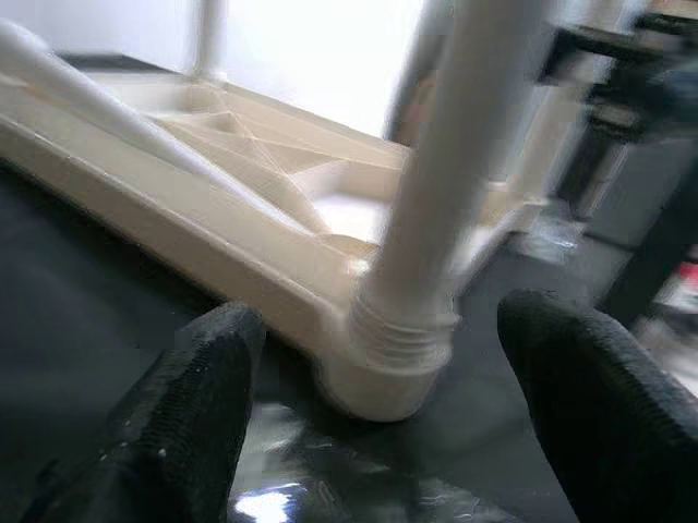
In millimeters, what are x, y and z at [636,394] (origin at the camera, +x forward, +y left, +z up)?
(61, -40, -19)

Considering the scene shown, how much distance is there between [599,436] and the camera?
0.07m

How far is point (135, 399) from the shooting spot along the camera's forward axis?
6.2 cm

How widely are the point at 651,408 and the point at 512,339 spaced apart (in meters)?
0.04

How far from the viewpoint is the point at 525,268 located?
425 millimetres

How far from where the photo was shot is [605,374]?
66 mm

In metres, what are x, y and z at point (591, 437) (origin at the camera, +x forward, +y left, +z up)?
(0.068, -0.037, -0.028)

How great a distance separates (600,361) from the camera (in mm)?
67

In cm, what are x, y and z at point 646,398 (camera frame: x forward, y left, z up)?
(6.0, -4.0, -1.9)

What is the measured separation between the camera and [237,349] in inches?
3.32

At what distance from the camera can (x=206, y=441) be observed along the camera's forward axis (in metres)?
0.07

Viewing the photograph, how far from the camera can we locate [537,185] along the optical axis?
42.3 cm

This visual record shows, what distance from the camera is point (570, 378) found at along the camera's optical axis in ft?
0.24
